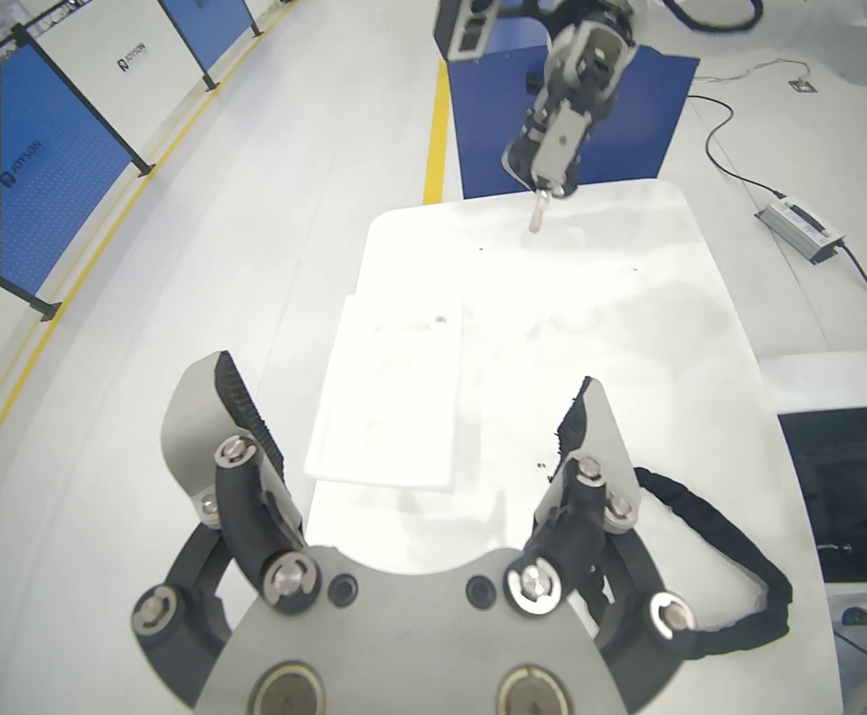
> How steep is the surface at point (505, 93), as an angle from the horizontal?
Approx. 86°.
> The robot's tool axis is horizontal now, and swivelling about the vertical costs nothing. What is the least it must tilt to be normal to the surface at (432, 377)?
Approx. 84°.
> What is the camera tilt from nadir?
Approx. 30°.
